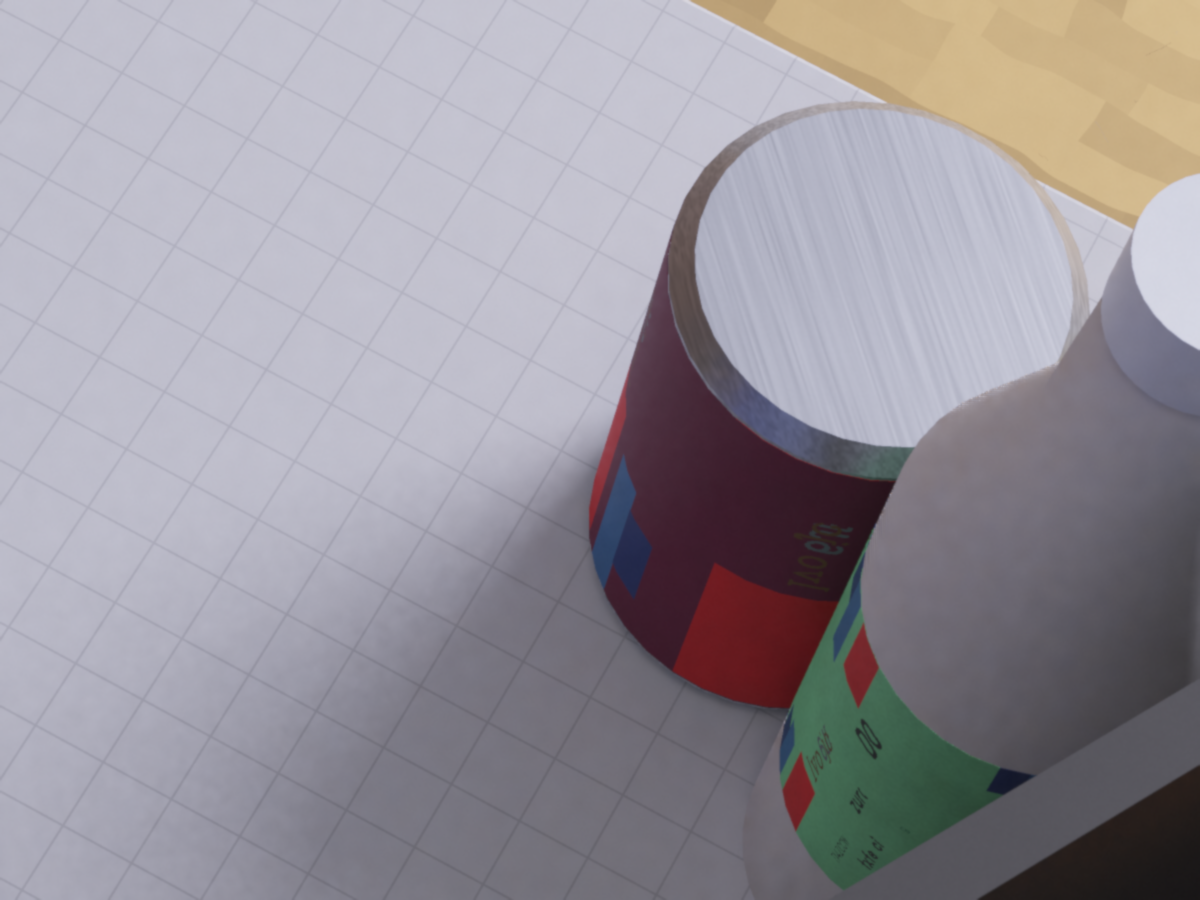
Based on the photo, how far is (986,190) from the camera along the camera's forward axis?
694 millimetres

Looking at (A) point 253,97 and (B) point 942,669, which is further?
(A) point 253,97

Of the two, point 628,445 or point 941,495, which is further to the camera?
point 628,445

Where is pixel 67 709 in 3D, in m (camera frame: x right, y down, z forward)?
(-0.100, 0.049, 0.746)

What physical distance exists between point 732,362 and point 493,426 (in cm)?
12.1

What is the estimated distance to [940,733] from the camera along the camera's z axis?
640 millimetres

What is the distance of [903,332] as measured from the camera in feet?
2.229

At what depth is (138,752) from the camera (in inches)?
29.31

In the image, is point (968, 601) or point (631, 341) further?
point (631, 341)

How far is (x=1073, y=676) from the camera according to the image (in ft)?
2.013

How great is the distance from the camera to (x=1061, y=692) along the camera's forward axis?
0.616 meters

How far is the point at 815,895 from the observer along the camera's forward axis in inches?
28.29

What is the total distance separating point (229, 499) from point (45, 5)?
0.117m

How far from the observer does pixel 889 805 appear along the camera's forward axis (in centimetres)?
67.1

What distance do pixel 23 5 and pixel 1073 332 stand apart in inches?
9.70

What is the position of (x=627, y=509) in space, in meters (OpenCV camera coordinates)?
(0.005, 0.011, 0.736)

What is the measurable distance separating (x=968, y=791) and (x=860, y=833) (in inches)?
1.56
